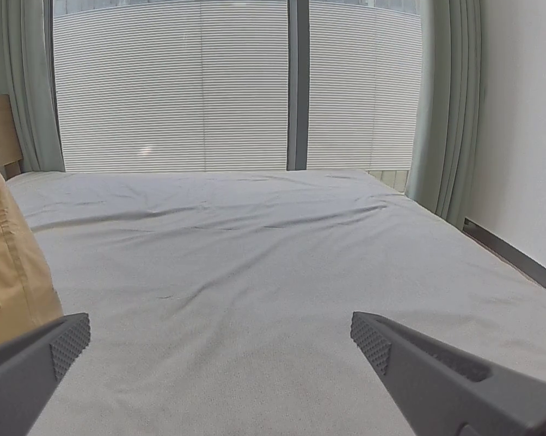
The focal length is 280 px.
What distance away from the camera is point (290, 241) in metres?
0.787

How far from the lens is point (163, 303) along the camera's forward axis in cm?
52.2

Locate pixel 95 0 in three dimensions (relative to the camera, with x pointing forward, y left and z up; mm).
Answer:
(1071, 950, 1198)

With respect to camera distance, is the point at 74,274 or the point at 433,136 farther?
the point at 433,136

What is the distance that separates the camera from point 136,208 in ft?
3.042

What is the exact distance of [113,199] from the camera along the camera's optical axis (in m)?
0.990

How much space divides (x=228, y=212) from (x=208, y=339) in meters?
0.543

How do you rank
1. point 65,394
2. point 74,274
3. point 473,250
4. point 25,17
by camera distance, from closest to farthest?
point 65,394, point 74,274, point 473,250, point 25,17

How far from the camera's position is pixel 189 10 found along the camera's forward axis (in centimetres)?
120.9

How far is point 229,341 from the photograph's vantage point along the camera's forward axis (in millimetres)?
459

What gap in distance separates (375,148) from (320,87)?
477mm

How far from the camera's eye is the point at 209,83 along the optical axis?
138.7 centimetres

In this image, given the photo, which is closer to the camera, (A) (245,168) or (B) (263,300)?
(B) (263,300)

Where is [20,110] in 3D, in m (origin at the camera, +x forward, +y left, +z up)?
(1.067, 1.347, 0.547)

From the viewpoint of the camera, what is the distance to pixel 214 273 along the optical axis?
2.072 feet

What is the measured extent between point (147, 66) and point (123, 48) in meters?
0.179

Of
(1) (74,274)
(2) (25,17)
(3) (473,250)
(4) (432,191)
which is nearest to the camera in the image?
(1) (74,274)

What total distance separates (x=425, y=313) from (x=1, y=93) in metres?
2.033

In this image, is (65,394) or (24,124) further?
(24,124)

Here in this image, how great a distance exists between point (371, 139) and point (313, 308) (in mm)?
1277

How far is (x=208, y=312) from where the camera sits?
1.689 feet

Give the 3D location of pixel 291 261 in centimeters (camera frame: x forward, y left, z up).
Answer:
(69.6, -4.6, -10.6)

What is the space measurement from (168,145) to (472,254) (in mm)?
1456
